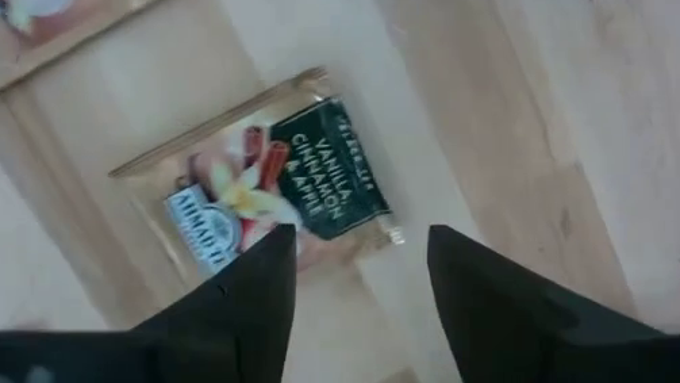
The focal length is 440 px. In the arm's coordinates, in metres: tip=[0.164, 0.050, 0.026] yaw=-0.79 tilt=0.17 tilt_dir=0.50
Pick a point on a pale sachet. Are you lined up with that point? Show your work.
Pale sachet: pixel (268, 186)
Spot straight below the gripper: (347, 198)
Offset right in the picture ≈ -0.025 m
Offset up in the picture ≈ 0.004 m
Picture right, in the arm's axes = (cos(yaw), sin(yaw)) = (cos(-0.79), sin(-0.79)) = (0.704, -0.710)
Picture up, in the arm's axes = (-sin(yaw), cos(yaw)) = (0.710, 0.704)
Move = offset right * picture right + offset up * picture up = -0.025 * (0.704, -0.710) + 0.004 * (0.710, 0.704) = (-0.015, 0.021) m
Target = tip + move = (0.164, 0.050) + (-0.015, 0.021) = (0.149, 0.071) m
Length of the move = sqrt((-0.015)^2 + 0.021^2) = 0.026 m
Lined up (within 0.02 m)? 0.026 >= 0.02, so no
